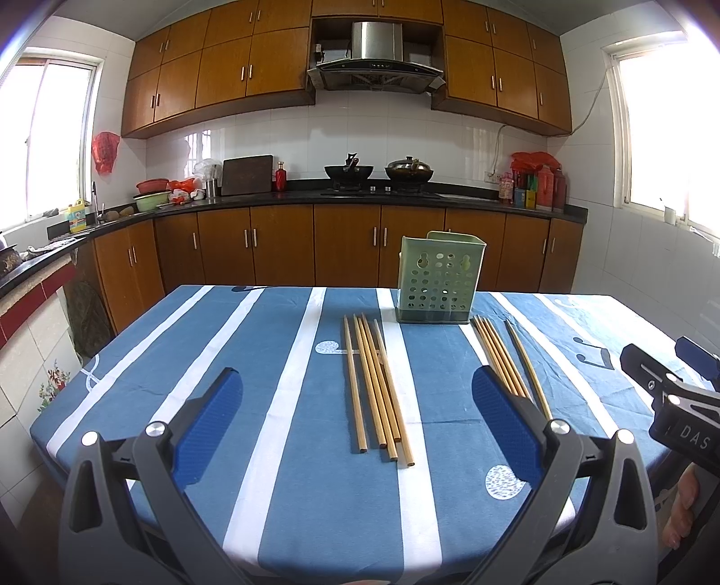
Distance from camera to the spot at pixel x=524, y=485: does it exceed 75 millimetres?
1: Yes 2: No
1
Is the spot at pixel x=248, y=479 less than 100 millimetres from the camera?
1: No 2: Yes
1
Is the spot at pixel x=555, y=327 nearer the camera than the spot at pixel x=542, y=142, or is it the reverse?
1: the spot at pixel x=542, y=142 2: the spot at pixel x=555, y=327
2
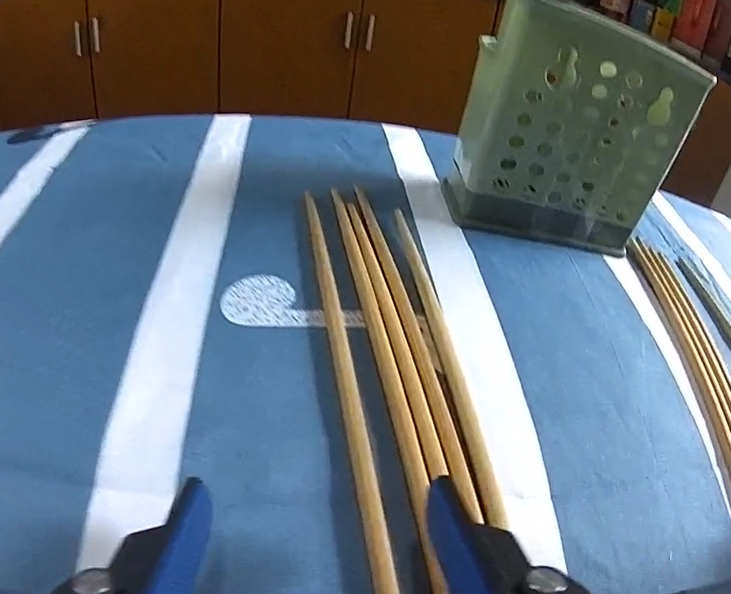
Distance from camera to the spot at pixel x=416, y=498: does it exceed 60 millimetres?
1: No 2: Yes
2
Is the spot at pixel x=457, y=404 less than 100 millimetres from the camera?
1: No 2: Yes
1
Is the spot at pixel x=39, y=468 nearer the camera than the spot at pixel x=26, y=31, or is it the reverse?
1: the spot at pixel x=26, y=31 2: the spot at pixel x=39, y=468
2
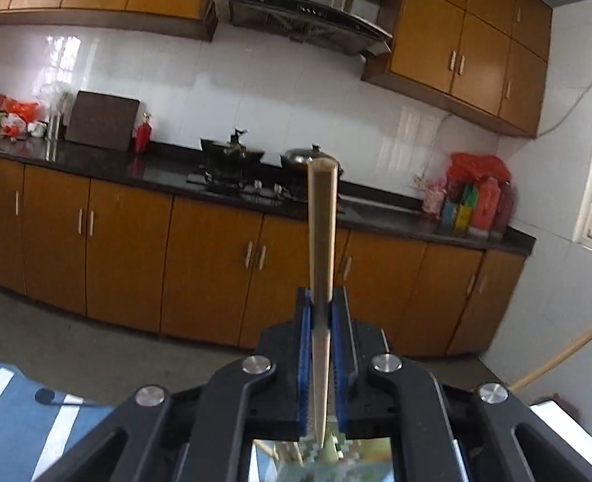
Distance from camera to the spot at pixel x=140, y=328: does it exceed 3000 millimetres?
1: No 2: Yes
1
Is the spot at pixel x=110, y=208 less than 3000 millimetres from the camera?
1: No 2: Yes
2
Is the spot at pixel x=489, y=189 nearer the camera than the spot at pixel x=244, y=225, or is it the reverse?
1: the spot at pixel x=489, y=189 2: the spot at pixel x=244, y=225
2
